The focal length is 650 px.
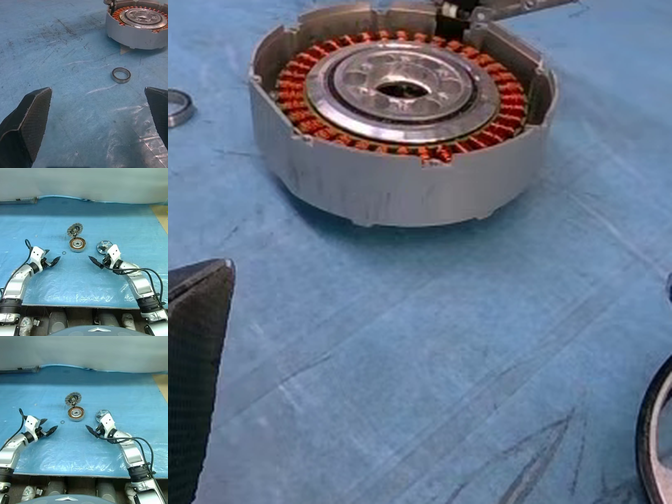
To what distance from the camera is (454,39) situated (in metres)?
0.228

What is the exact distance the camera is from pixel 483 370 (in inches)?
6.39

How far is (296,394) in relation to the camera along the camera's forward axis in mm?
152

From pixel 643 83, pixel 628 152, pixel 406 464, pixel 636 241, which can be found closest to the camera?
pixel 406 464

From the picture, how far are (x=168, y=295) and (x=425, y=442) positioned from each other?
83 millimetres

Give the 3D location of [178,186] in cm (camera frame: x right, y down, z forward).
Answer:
(-7.7, -2.1, 20.2)

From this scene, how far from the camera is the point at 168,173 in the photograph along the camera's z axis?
0.206 metres

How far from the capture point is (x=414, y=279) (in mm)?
182

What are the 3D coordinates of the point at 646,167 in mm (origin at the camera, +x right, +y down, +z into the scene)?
(78, -29, 228)

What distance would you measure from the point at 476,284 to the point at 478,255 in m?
0.011

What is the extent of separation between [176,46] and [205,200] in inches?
4.05

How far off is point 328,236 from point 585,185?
88mm

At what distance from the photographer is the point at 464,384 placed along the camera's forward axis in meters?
0.159

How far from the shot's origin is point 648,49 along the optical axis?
0.956 ft

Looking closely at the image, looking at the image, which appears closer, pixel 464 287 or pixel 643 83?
pixel 464 287

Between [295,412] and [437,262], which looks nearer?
[295,412]

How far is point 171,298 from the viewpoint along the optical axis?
8.0 cm

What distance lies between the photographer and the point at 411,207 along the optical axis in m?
0.176

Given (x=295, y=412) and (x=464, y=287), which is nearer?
(x=295, y=412)

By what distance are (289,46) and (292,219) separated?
0.201 feet

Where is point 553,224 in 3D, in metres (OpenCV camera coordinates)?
(0.041, -0.008, 0.203)

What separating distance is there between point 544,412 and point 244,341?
0.244 feet

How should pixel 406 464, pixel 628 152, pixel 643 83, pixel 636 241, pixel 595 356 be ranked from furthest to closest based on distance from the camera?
pixel 643 83
pixel 628 152
pixel 636 241
pixel 595 356
pixel 406 464
